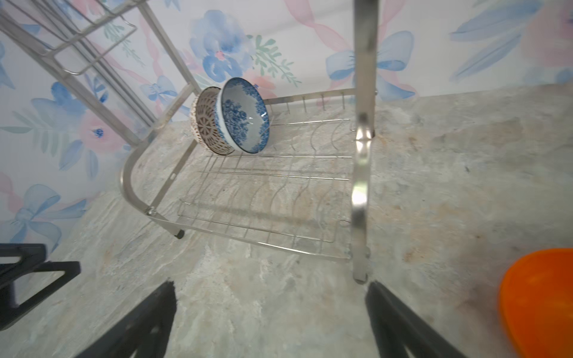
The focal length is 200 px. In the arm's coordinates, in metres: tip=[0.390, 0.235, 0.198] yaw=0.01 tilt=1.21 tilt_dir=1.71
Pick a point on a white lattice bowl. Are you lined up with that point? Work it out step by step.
White lattice bowl: at (203, 127)
Spot straight below the gripper: (327, 337)
Gap right in the picture ≈ -0.141 m
Gap up in the picture ≈ 0.255 m
Picture right, in the arm's axes = (cos(yaw), sin(yaw)) = (cos(0.01), sin(0.01)) = (1.000, 0.010)
Picture up, in the arm's axes = (-sin(yaw), cos(yaw)) = (-0.010, 1.000)
Move = gap right × picture right + gap up × picture up = -0.141 × (1.000, 0.010) + 0.255 × (-0.010, 1.000) = (-0.144, 0.254) m
Target = tip + move = (0.390, 0.235) + (-0.144, 0.254) = (0.246, 0.489) m
Distance to move = √((-0.144)² + 0.254²) = 0.292 m
Lined up (within 0.02 m)? 0.292 ≥ 0.02, so no
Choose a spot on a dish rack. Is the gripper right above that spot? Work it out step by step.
Dish rack: at (283, 198)
Spot straight below the gripper: (327, 337)
Gap right in the picture ≈ -0.043 m
Gap up in the picture ≈ 0.183 m
Picture right, in the arm's axes = (cos(yaw), sin(yaw)) = (cos(0.01), sin(0.01)) = (1.000, 0.010)
Picture up, in the arm's axes = (-sin(yaw), cos(yaw)) = (-0.010, 1.000)
Move = gap right × picture right + gap up × picture up = -0.043 × (1.000, 0.010) + 0.183 × (-0.010, 1.000) = (-0.045, 0.183) m
Target = tip + move = (0.390, 0.235) + (-0.045, 0.183) = (0.345, 0.418) m
Distance to move = √((-0.045)² + 0.183²) = 0.188 m
Lined up (within 0.02 m)? 0.188 ≥ 0.02, so no
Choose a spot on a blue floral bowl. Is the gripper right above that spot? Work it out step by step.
Blue floral bowl: at (241, 120)
Spot straight below the gripper: (327, 337)
Gap right in the picture ≈ -0.093 m
Gap up in the picture ≈ 0.297 m
Picture right, in the arm's axes = (cos(yaw), sin(yaw)) = (cos(0.01), sin(0.01)) = (1.000, 0.010)
Picture up, in the arm's axes = (-sin(yaw), cos(yaw)) = (-0.010, 1.000)
Move = gap right × picture right + gap up × picture up = -0.093 × (1.000, 0.010) + 0.297 × (-0.010, 1.000) = (-0.096, 0.296) m
Target = tip + move = (0.390, 0.235) + (-0.096, 0.296) = (0.294, 0.531) m
Distance to move = √((-0.096)² + 0.296²) = 0.311 m
Lined up (within 0.02 m)? 0.311 ≥ 0.02, so no
